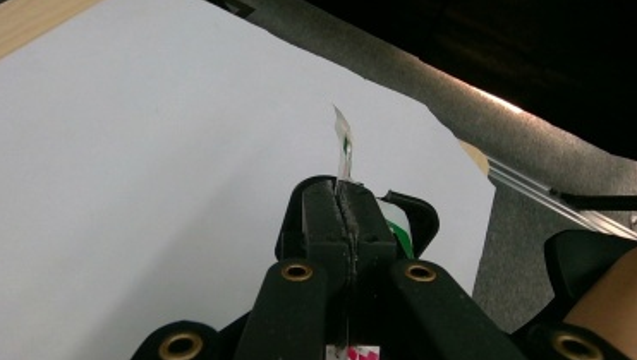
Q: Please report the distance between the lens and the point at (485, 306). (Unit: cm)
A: 103.8 cm
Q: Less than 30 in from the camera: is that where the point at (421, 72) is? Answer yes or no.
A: No
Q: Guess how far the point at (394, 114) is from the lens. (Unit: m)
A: 0.433 m
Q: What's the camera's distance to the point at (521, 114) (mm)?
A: 1504 mm
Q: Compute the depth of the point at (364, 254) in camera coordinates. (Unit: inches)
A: 3.2 in
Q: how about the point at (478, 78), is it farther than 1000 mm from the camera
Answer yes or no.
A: Yes
